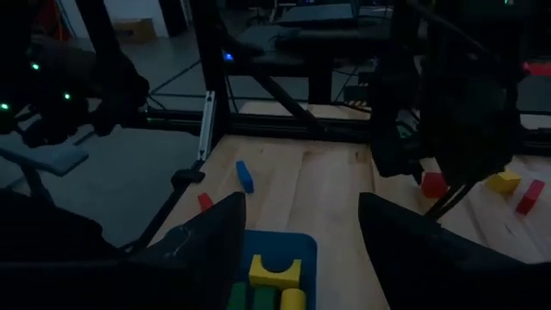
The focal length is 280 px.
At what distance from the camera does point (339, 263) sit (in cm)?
37.2

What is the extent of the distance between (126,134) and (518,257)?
98.52 inches

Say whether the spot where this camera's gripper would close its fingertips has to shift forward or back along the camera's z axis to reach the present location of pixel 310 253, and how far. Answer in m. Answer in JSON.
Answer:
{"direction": "forward", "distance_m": 0.215}

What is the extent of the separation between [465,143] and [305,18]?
31.49 inches

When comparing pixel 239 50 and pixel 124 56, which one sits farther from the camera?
pixel 124 56

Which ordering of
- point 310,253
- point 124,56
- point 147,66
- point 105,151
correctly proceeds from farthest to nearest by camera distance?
point 147,66, point 105,151, point 124,56, point 310,253

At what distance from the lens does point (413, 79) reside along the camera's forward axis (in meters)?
0.494

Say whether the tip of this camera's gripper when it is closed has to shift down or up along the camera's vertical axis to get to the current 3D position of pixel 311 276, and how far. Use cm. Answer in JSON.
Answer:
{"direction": "down", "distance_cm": 11.9}

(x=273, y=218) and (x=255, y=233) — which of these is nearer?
(x=255, y=233)

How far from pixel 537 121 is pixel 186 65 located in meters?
3.931

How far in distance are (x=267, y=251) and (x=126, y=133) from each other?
2357 millimetres

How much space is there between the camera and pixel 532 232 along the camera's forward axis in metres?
0.400

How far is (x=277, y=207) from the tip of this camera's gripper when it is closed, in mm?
361

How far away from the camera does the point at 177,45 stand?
4.857m

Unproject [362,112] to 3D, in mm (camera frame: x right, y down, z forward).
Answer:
(213, -111, 706)

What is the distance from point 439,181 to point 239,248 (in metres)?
0.452

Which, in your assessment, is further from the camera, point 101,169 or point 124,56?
point 101,169

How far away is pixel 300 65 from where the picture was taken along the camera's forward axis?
905 mm

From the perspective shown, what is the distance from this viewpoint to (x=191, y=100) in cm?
295.9

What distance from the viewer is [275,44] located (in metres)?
0.994

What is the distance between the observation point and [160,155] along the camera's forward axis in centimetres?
202.2

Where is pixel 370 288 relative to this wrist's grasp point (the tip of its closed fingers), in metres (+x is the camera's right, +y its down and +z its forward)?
(0.104, 0.145, 0.233)

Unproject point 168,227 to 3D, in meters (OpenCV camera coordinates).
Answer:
(-0.171, 0.112, 0.435)

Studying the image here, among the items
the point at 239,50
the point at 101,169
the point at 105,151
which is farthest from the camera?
the point at 105,151

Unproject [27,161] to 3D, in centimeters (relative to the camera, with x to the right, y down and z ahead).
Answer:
(-69.8, 1.4, 77.0)

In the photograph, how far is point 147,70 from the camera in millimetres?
3774

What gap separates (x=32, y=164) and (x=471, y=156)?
39.06 inches
